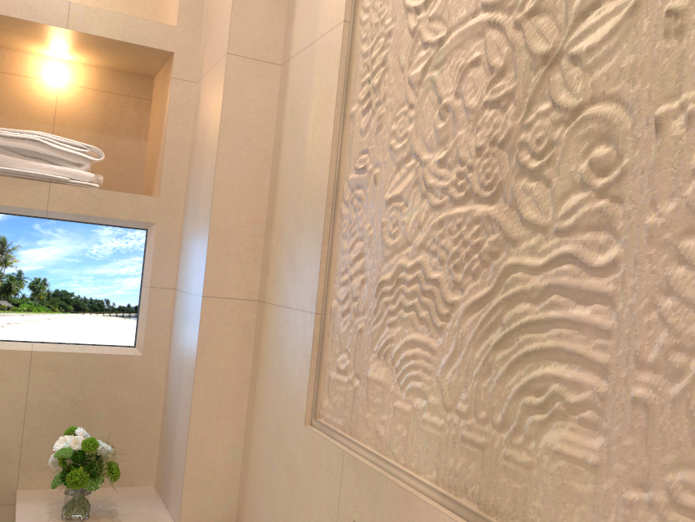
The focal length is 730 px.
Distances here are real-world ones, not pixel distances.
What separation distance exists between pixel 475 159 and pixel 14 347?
60.4 inches

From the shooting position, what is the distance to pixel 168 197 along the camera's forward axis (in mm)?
2223

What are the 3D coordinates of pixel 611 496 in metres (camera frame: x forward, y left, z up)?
(0.79, -0.29, -0.26)

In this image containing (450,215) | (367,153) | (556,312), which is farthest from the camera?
(367,153)

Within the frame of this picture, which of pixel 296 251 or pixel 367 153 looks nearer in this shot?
pixel 367 153

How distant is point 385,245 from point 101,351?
118cm

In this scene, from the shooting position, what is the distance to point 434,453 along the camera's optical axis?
3.69 ft

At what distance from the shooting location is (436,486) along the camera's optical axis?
1.11 meters

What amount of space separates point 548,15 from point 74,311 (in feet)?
5.41

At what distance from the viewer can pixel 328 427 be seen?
4.85ft

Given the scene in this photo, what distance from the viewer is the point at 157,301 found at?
2.22 meters

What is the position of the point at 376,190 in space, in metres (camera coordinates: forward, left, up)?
(1.41, -0.06, 0.14)

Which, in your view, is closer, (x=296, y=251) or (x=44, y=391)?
(x=296, y=251)

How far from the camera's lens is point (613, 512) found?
0.78 metres

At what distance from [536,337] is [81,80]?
2043 mm

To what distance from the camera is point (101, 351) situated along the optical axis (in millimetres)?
2155

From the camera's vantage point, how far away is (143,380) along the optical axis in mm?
2202

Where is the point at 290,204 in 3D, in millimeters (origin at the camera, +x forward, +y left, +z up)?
(1790, 141, 139)

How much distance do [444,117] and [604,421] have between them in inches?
23.1

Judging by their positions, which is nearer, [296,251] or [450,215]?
[450,215]

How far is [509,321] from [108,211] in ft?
4.94

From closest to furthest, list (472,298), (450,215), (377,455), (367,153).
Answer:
1. (472,298)
2. (450,215)
3. (377,455)
4. (367,153)

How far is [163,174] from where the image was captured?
87.3 inches
